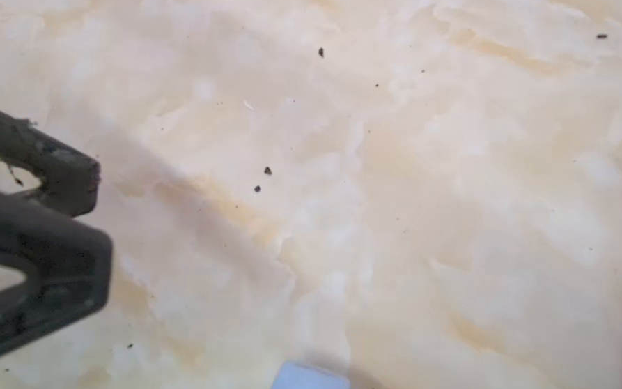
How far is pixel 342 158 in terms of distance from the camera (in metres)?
0.204

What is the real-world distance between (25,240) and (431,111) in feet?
0.587

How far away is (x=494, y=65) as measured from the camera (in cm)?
23.0

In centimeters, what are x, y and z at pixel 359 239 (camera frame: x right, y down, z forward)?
(1.7, 1.6, 18.3)

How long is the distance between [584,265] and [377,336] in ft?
0.251

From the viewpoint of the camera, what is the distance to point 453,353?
16.0 cm

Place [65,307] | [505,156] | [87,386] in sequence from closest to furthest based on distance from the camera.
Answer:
[65,307]
[87,386]
[505,156]

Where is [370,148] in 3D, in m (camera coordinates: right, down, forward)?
(0.025, -0.019, 0.206)

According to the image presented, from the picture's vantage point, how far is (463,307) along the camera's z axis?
16.9cm

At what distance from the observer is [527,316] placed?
0.547ft

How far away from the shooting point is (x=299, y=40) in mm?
247

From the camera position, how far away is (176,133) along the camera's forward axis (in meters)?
0.215

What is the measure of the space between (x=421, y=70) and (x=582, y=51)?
0.074 m

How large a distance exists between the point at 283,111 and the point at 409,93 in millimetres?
59

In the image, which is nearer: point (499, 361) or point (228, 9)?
point (499, 361)

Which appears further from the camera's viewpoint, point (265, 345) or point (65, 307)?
point (265, 345)

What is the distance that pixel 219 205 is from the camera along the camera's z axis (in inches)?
7.61

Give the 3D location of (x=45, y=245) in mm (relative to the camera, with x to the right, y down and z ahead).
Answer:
(-47, 9, 79)

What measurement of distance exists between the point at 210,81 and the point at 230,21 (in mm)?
45

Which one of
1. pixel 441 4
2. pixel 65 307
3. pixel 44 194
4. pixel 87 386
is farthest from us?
pixel 441 4

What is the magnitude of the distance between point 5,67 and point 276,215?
18.5 cm

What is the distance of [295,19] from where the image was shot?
256 mm

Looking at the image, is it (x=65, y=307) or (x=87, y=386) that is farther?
(x=87, y=386)
